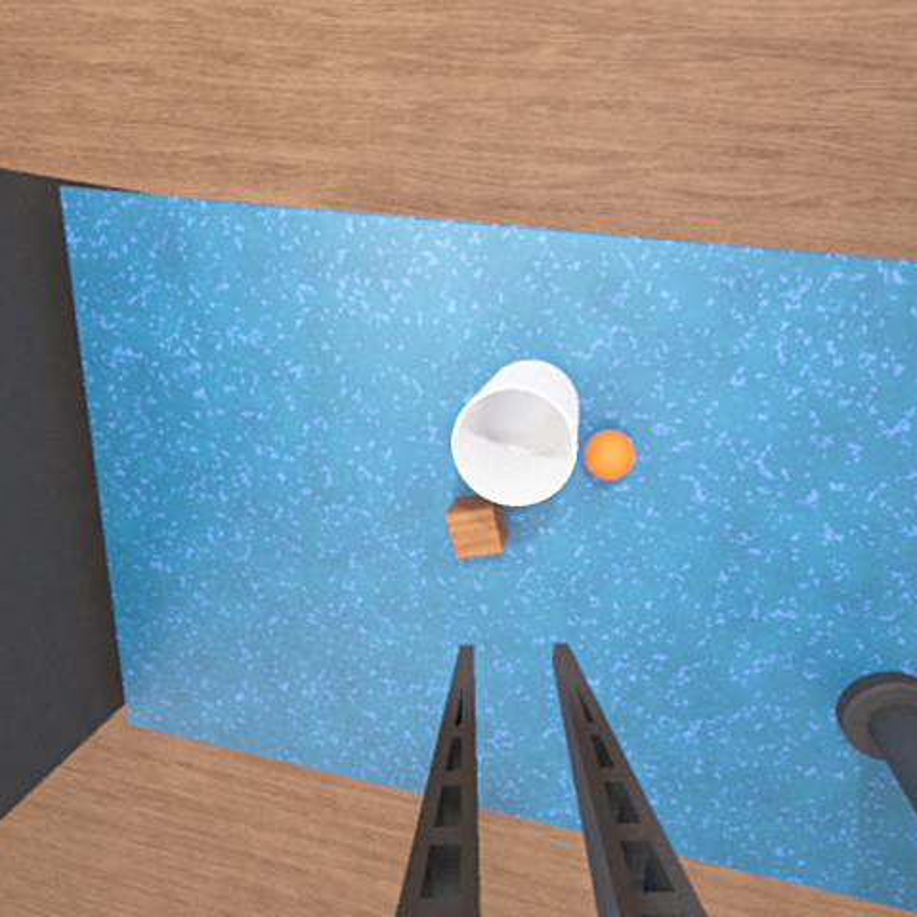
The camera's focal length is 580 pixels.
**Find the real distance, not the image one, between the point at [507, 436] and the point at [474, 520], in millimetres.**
~84 millimetres

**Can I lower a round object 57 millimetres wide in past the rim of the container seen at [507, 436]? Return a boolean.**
true

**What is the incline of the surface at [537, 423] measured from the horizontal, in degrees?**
~0°

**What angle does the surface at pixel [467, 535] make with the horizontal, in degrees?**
~0°

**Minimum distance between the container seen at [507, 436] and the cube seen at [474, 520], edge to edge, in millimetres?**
~43 millimetres

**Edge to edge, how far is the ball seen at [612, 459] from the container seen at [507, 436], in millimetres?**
~16 millimetres

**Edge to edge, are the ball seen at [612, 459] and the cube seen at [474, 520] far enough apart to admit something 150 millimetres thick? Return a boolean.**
false

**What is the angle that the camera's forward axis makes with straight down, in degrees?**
~22°

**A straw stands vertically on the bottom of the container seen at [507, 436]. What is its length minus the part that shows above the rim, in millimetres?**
~121 millimetres

